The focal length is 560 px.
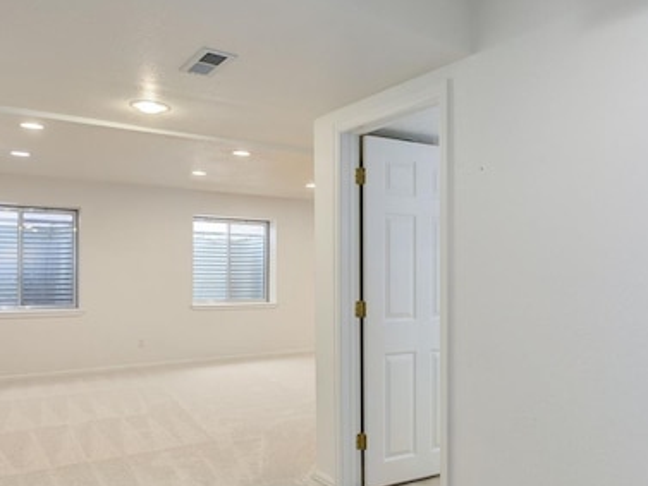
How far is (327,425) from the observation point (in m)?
3.21

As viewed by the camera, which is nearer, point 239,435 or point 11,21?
point 11,21

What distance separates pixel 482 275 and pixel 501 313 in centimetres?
18

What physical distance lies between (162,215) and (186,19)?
554 centimetres

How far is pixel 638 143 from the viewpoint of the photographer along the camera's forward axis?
1.66 m

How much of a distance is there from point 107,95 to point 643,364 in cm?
281

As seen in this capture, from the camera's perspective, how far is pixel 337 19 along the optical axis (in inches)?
82.6

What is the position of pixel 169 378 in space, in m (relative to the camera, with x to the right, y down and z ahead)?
(-1.72, 1.55, 6.46)

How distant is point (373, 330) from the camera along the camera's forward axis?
125 inches

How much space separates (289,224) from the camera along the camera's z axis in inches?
329

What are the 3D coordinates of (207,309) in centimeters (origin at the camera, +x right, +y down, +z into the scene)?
(-154, 92, 768)

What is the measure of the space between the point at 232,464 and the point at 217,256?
4654mm

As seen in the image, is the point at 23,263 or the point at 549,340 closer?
the point at 549,340

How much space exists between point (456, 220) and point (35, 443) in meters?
3.55

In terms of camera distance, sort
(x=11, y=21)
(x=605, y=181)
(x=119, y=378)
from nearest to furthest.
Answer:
(x=605, y=181), (x=11, y=21), (x=119, y=378)

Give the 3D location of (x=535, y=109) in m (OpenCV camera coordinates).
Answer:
(0.78, -0.49, 2.02)

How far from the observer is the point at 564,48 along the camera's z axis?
1924 mm

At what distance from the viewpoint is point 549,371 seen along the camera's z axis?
190 centimetres

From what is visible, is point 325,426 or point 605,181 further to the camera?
point 325,426

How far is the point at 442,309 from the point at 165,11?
1558mm

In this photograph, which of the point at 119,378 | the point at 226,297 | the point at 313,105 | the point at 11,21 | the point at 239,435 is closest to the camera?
the point at 11,21

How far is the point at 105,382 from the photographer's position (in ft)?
20.7

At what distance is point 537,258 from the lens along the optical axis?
6.48 feet
